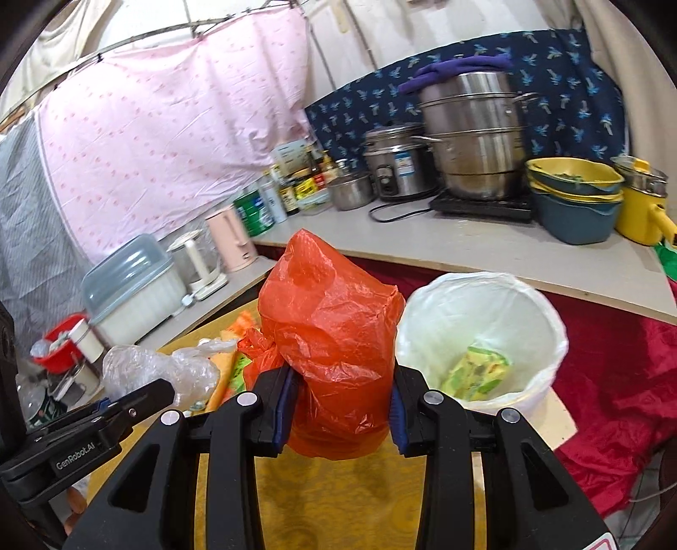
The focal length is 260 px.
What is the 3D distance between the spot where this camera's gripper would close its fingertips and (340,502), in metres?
0.204

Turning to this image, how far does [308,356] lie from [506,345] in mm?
464

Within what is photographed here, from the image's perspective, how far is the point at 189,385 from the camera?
14.7cm

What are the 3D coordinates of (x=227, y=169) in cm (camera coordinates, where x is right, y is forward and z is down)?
(-51.4, 103.4, -52.3)

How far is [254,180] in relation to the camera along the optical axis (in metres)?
1.176

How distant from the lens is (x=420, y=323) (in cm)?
41.4

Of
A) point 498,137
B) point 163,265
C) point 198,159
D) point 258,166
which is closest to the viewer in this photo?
point 498,137

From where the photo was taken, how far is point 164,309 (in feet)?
2.516

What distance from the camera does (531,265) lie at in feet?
1.214

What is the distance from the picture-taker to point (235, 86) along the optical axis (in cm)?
91.2

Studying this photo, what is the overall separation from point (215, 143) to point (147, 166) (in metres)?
0.325

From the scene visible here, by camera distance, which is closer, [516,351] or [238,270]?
[516,351]

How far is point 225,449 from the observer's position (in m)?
0.053

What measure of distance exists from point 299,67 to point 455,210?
114.8 centimetres

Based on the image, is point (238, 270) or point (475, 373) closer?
point (475, 373)

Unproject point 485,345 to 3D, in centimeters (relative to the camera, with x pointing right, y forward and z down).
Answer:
(28.1, 44.2, 11.9)

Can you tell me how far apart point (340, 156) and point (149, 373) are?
4.542 ft

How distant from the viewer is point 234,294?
2.658 feet

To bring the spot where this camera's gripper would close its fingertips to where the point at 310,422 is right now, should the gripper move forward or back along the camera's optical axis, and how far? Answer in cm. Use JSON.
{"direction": "back", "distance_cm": 3.5}

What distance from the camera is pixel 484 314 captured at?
426 mm

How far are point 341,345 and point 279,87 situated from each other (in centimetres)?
140.8

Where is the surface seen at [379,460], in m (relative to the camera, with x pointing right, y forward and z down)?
(0.042, 0.236, 0.190)

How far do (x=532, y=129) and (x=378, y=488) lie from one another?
3.381 feet

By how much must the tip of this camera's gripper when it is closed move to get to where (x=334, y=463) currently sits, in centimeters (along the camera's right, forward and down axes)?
(-0.7, 11.9, 16.6)

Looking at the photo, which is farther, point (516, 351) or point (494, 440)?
point (516, 351)

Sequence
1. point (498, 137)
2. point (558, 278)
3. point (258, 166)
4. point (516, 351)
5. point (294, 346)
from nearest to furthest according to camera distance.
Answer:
point (294, 346) < point (558, 278) < point (516, 351) < point (498, 137) < point (258, 166)

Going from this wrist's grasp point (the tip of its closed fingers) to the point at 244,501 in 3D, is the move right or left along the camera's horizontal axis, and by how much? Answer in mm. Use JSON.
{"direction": "left", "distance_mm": 22}
